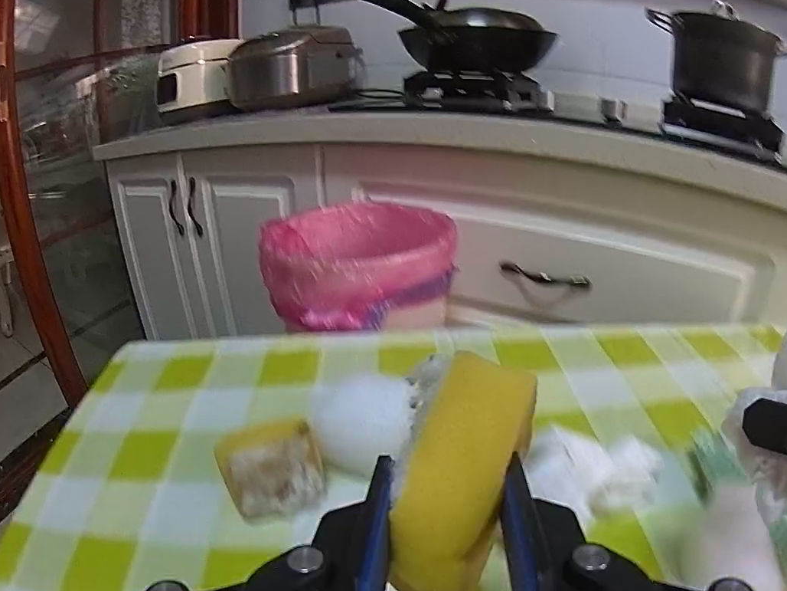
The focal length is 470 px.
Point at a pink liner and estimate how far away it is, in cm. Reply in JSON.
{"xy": [360, 264], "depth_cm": 46.8}
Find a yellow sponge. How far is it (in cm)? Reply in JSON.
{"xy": [463, 464], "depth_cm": 12.1}
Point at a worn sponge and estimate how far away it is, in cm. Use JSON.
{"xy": [272, 479], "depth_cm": 27.6}
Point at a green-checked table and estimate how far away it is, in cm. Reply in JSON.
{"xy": [145, 448], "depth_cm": 32.9}
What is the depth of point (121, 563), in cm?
23.7
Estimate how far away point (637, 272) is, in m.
0.589
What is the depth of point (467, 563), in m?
0.118
